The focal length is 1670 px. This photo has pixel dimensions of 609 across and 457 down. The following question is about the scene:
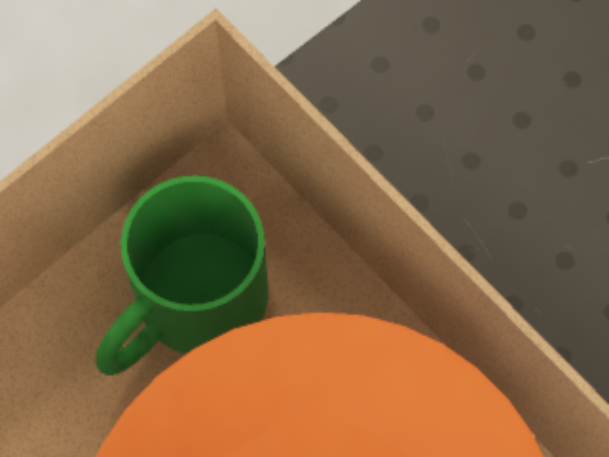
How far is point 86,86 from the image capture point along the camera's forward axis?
5.323ft

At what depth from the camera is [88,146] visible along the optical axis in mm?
798

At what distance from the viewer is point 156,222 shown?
2.750ft

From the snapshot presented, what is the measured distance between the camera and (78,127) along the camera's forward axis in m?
0.776
